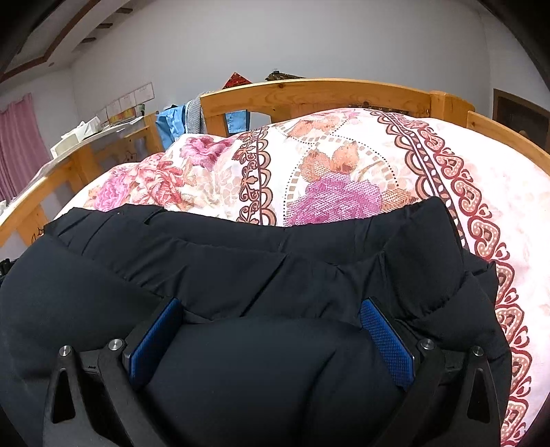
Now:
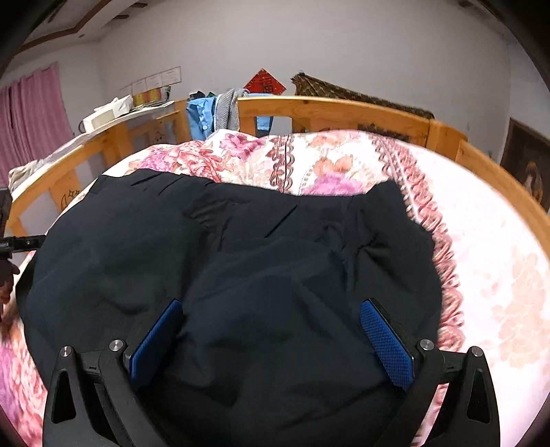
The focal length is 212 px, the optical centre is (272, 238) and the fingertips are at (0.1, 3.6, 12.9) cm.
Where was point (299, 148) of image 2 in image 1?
[276, 142]
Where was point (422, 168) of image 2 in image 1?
[454, 151]
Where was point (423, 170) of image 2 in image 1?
[457, 152]
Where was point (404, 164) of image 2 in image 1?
[431, 149]
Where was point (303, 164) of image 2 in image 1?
[284, 164]
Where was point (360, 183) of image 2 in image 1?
[376, 188]
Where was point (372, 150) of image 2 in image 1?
[382, 132]
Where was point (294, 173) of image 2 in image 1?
[273, 180]
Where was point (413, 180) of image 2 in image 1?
[450, 173]
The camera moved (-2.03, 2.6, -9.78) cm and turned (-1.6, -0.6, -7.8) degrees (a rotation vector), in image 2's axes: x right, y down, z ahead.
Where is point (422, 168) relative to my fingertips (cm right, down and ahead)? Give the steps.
Same point in image 1: (454, 151)
Lens distortion: too large to triangulate
Depth ≈ 21.2 cm
Right of the camera ≈ 19.4 cm
Down from the camera ≈ -9.1 cm
From the fingertips = (right, down, depth) - fingertips = (19.4, -9.1, 21.2) - (0.1, 3.6, 12.9) = (19.3, -12.7, 8.3) cm
Between the fingers? no
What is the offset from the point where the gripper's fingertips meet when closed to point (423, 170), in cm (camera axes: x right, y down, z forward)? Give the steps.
Same point in image 1: (457, 152)
Lens distortion: too large to triangulate
Depth ≈ 21.0 cm
Right of the camera ≈ 19.4 cm
Down from the camera ≈ -8.8 cm
From the fingertips = (right, down, depth) - fingertips = (19.4, -8.8, 21.0) - (0.1, 3.6, 12.9) = (19.3, -12.4, 8.1) cm
Between the fingers? no
